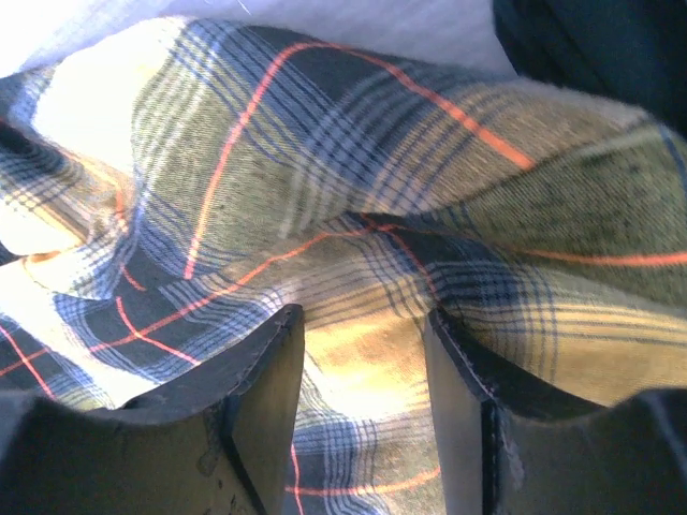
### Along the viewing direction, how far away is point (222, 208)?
123 millimetres

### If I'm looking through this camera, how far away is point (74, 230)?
179 millimetres

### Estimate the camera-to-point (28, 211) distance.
180 millimetres

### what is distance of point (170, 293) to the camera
151 millimetres

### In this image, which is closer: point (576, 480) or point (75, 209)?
Point (576, 480)

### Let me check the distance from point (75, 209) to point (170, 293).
63 millimetres

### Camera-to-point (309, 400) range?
170 millimetres

